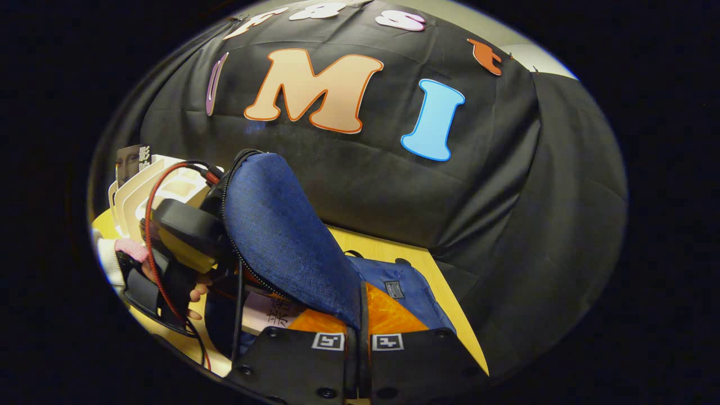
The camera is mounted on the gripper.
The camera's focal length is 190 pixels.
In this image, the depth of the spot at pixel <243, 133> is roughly 47 centimetres.
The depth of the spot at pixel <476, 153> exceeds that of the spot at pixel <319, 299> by 42 centimetres.
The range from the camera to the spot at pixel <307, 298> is 9 centimetres.
